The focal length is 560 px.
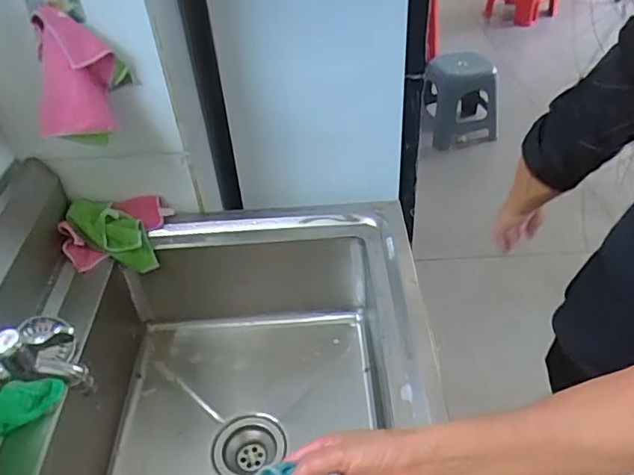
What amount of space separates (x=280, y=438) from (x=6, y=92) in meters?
0.63

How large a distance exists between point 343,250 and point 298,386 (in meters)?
0.23

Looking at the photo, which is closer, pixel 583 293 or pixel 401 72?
pixel 583 293

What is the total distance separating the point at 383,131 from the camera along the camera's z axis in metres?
1.30

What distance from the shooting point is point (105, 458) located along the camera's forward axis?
0.78 m

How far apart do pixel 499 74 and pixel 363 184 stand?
100.2 cm

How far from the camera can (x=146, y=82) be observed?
76.0 cm

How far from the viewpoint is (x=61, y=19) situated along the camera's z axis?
64.8 cm

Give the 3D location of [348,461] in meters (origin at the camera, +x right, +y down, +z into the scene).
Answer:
(0.025, 0.183, 0.452)

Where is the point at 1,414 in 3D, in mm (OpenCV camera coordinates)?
(-357, 200, 631)

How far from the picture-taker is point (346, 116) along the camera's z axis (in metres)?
1.16

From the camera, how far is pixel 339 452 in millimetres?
456

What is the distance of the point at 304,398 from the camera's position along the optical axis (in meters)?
0.88

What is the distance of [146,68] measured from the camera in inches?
29.24

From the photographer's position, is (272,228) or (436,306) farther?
(436,306)

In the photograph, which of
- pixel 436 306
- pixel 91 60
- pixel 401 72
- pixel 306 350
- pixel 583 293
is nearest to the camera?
pixel 91 60

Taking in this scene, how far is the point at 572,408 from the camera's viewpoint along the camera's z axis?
0.44m

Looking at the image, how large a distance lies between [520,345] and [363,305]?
127.8cm

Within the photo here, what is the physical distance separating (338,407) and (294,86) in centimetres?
54.2

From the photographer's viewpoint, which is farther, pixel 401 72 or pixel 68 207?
pixel 401 72

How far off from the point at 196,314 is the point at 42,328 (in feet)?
0.93

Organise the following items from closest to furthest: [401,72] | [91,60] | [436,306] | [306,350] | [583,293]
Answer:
[91,60] → [583,293] → [306,350] → [401,72] → [436,306]

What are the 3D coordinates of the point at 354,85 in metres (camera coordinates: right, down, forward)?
(0.070, -0.289, 1.057)
